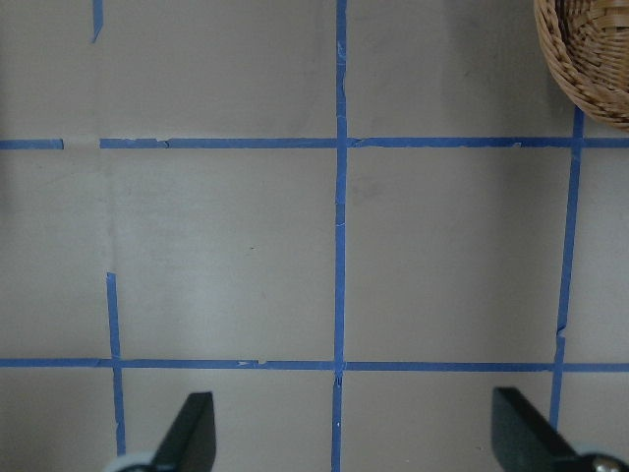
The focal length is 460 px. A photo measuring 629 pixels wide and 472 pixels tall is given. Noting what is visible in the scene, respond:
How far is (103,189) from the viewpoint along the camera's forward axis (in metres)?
0.476

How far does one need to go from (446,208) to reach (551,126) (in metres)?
0.131

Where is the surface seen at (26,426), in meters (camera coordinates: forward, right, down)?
(0.519, -0.332, 0.218)

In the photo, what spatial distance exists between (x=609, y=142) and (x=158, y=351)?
0.518 m

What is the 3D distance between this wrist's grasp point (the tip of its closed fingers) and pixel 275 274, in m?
0.330

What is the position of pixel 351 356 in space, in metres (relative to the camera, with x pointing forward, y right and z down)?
(0.496, 0.038, 0.131)

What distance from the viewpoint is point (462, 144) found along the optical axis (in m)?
0.460

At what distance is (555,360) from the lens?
0.491 meters

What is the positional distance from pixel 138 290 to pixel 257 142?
0.672 ft

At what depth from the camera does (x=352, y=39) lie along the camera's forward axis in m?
0.448

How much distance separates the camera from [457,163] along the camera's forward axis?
463 millimetres

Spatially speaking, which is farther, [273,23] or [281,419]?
[281,419]

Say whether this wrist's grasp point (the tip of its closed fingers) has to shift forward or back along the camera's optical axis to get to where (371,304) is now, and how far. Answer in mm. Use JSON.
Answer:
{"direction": "forward", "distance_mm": 327}

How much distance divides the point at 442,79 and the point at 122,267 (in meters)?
0.384

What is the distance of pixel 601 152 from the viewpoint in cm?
45.7

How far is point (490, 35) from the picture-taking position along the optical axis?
0.444 metres

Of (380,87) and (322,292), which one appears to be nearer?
(380,87)

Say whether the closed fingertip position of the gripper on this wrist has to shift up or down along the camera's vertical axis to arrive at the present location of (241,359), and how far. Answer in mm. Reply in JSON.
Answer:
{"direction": "down", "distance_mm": 77}

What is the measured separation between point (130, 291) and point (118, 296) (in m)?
0.014

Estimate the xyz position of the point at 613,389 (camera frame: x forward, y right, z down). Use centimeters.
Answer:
(49.4, 32.3, 16.7)

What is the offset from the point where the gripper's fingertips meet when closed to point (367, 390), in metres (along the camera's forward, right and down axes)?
(0.341, 0.044, 0.112)

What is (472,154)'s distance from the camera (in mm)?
461

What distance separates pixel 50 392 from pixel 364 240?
390mm

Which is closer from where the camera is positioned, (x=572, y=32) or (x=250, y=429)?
(x=572, y=32)

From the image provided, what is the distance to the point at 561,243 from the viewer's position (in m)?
0.472
